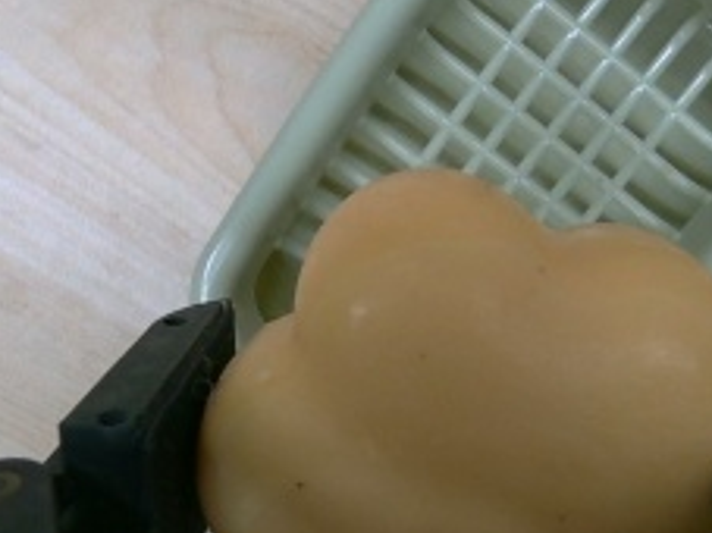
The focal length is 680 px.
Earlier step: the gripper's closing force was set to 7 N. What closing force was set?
7 N
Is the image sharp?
No, it's somewhat soft and blurry
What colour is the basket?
The basket is pale green.
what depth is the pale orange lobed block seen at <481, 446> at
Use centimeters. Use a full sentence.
The camera depth at the pale orange lobed block seen at <481, 446> is 6.9cm.
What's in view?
A lobed object, a lattice basket, a black gripper jaw and a wood-grain surface
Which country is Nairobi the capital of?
Kenya
